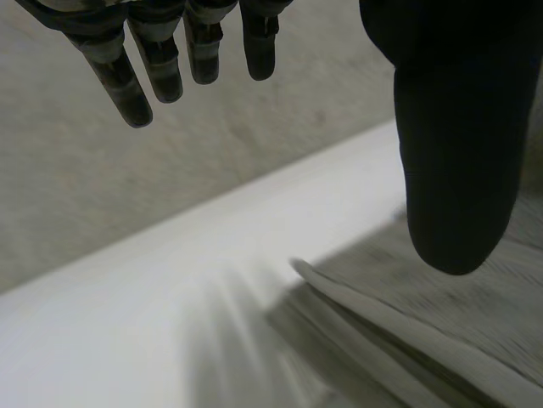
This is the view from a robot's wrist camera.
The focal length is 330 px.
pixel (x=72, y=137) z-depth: 0.614 meters.
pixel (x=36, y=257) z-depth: 0.655 meters.
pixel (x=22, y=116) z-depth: 0.577 meters.
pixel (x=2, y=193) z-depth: 0.602 meters.
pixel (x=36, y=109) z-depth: 0.581 meters.
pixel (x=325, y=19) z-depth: 0.706 meters.
